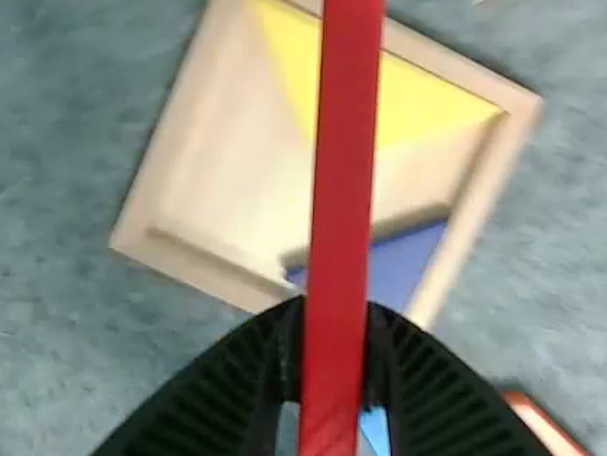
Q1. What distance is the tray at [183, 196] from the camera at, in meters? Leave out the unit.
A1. 0.252

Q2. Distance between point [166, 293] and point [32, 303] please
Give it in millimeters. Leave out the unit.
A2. 52

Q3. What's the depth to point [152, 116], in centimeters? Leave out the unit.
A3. 24.8

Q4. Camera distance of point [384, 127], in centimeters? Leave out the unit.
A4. 23.2

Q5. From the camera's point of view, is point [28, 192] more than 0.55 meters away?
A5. No.

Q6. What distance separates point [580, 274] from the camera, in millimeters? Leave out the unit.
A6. 248

